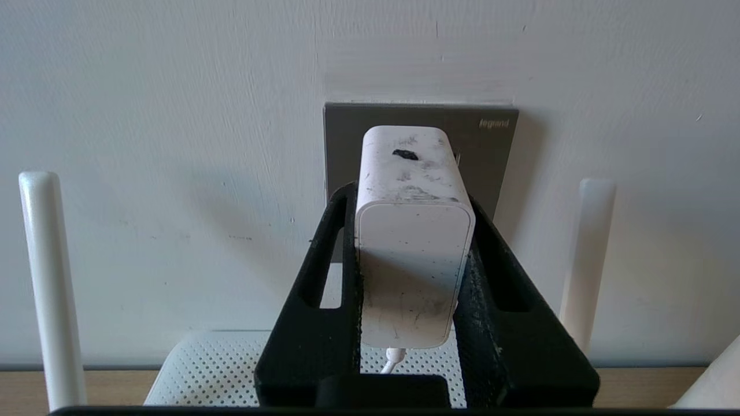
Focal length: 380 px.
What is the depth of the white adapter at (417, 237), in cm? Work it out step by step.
Physical size ≈ 2.9 cm
Edge pixels: (356, 235), (470, 239)
Size in pixels = √((470 − 356)² + (239 − 235)²) = 114 px
Depth = focal length × physical size / size in pixels = 380 × 2.9 / 114 = 9.7 cm
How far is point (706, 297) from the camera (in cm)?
24.9
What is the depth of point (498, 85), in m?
0.173
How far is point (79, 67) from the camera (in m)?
0.170
